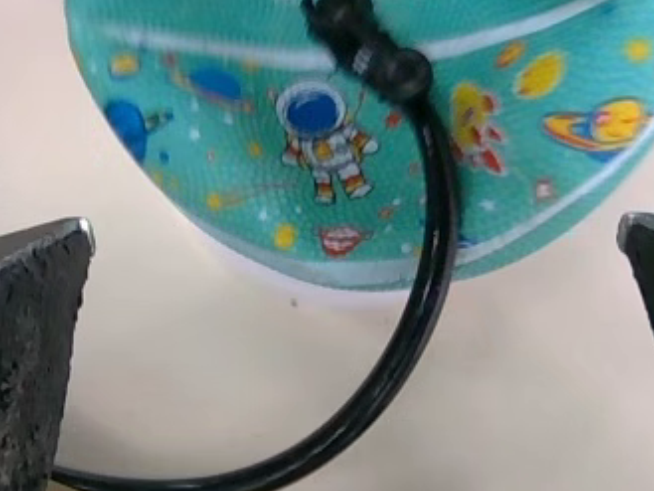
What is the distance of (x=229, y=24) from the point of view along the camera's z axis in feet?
0.646

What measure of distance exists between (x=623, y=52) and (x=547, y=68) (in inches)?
0.62

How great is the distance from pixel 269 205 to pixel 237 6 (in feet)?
0.170

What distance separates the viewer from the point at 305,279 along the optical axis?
19.8 centimetres

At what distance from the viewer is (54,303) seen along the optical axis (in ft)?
0.298

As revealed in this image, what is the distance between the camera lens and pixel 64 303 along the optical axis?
95mm

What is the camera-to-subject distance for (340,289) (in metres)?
0.195

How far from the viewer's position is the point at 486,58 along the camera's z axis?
180mm

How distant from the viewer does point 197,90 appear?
7.83 inches

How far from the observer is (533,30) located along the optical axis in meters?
0.174

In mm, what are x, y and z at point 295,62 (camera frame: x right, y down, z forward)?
(-8, -47, 198)

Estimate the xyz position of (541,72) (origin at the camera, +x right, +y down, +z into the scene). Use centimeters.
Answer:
(4.8, -3.9, 17.4)

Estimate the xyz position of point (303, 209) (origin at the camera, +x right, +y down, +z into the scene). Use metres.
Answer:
(-0.006, -0.009, 0.196)

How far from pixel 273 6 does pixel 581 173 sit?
0.281 ft

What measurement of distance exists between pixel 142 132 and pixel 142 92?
1.1cm

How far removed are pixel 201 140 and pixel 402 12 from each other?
6.0 cm

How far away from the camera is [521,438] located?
230 mm
